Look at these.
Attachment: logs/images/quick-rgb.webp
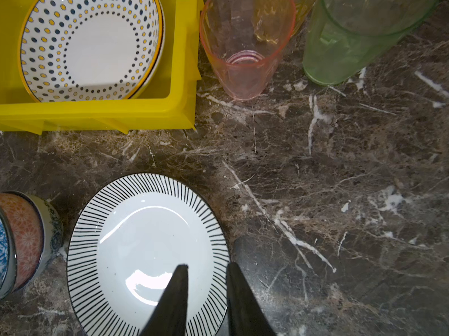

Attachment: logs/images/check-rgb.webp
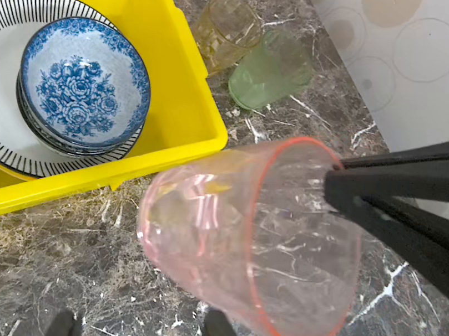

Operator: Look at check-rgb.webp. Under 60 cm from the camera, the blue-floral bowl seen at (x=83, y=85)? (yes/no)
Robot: Yes.
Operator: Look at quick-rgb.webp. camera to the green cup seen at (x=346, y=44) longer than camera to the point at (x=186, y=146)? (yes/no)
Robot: No.
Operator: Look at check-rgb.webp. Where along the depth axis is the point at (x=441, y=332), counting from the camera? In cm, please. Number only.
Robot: 64.8
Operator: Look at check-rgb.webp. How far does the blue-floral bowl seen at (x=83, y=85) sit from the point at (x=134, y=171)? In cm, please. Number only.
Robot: 9.8
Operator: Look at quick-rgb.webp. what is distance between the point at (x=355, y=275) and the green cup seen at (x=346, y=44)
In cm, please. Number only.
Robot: 22.0
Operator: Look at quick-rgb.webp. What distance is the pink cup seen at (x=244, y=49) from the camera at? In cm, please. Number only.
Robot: 25.4
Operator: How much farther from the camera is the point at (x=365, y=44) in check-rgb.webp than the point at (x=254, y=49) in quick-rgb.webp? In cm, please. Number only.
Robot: 55.4
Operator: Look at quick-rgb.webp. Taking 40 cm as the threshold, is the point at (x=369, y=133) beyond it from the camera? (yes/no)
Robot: No.
